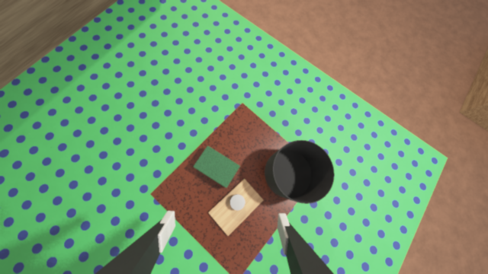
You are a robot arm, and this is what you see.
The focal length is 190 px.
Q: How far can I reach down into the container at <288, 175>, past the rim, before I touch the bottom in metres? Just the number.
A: 0.10
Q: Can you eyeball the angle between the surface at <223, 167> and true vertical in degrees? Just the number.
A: 90
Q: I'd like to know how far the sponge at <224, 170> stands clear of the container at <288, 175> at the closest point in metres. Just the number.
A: 0.06
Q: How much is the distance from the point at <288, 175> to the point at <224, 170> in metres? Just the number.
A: 0.16
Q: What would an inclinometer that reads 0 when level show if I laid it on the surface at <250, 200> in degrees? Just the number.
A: 0
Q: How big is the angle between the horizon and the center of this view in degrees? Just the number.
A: 75
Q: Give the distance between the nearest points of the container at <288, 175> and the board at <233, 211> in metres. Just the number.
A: 0.03
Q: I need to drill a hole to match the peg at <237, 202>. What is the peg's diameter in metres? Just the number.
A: 0.03
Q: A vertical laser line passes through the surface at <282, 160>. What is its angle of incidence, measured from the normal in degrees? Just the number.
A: 0
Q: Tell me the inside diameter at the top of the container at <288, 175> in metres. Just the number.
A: 0.12
